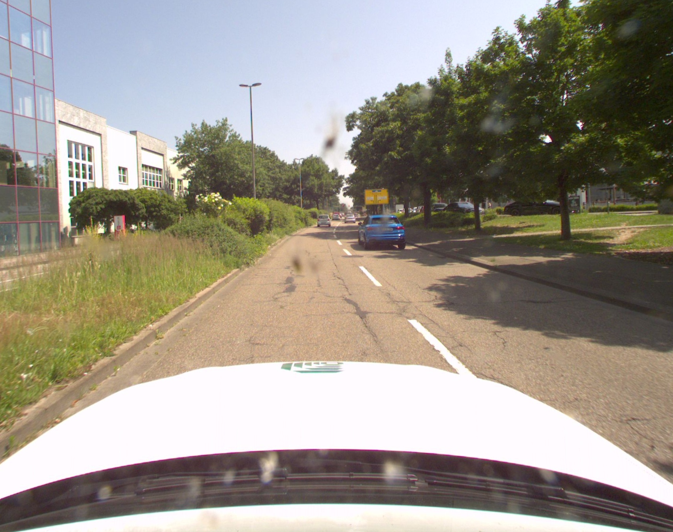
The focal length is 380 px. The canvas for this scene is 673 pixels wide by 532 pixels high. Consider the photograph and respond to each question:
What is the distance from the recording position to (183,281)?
23.9 ft

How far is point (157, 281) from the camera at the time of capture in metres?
6.56

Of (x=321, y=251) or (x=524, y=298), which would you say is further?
(x=321, y=251)

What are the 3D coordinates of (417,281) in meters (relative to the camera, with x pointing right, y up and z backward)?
(1.81, -0.31, -9.03)

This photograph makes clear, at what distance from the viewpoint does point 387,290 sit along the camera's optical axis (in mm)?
8008

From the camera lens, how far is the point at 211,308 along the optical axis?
21.0 ft

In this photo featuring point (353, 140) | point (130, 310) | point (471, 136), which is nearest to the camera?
point (130, 310)

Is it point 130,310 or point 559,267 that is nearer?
point 130,310

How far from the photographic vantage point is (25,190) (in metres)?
22.8

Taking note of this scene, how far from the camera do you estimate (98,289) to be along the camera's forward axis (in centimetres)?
592

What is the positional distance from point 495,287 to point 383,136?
19.1 metres

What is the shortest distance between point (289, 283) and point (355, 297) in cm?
216

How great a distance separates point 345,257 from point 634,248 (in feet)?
28.6

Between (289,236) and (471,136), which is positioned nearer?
(471,136)

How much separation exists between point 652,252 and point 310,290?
372 inches

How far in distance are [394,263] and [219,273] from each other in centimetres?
553

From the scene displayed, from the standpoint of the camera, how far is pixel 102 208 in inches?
1287

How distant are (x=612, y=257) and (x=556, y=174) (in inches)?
154

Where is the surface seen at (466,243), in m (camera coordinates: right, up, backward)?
(5.38, 0.97, -16.55)

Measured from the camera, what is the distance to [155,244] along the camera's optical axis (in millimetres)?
8399

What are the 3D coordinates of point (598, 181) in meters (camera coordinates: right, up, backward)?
(8.25, 2.70, -12.63)

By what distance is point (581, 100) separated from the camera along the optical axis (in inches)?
339

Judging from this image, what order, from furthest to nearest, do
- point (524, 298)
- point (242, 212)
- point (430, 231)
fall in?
point (430, 231), point (242, 212), point (524, 298)
